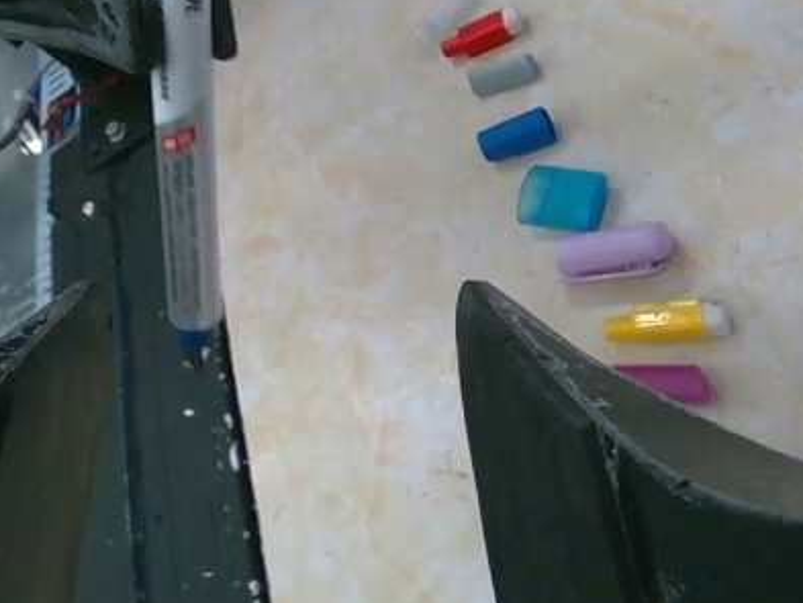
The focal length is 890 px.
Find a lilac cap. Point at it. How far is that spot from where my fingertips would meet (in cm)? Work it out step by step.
Where the fingertips would meet: at (285, 300), depth ~ 14.9 cm
Lilac cap: at (624, 252), depth ~ 32.0 cm
Forward = object depth - fingertip depth = 32.0 - 14.9 = 17.1 cm
Right of the fingertips ~ 11.8 cm
Down from the fingertips ~ 0.7 cm
Distance = sqrt(forward**2 + right**2 + down**2) = sqrt(17.1**2 + 11.8**2 + 0.7**2) = 20.8 cm
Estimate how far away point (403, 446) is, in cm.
35.7
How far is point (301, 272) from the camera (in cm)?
43.4
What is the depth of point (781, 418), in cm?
28.3
